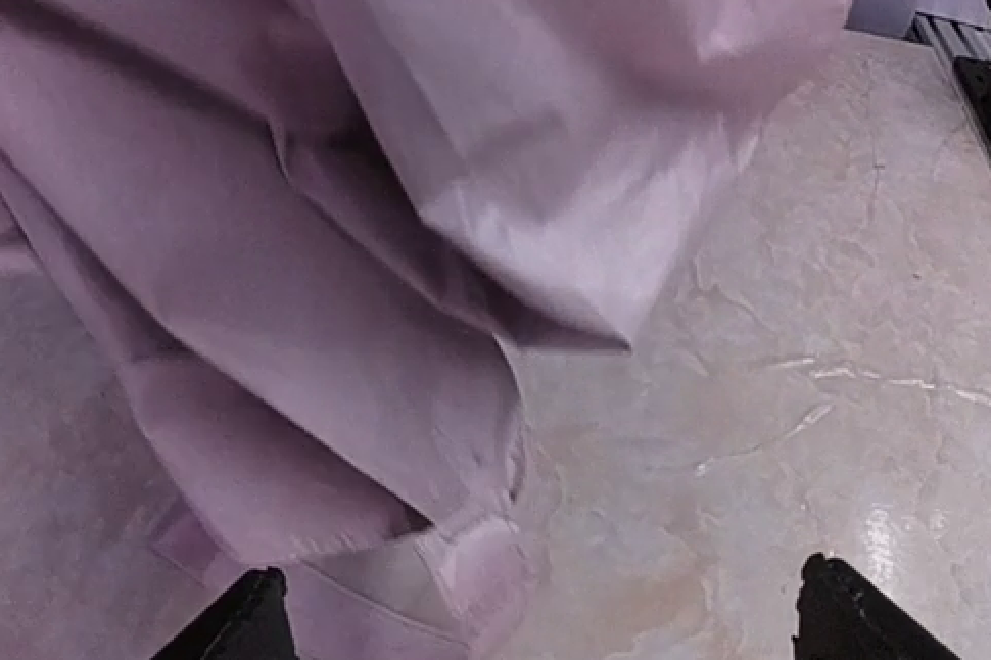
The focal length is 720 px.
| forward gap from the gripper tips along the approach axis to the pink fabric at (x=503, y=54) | 4.9 centimeters |
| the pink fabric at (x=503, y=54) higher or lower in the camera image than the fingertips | higher |
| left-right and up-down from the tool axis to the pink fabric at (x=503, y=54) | 0.6 centimeters to the left and 6.6 centimeters up |
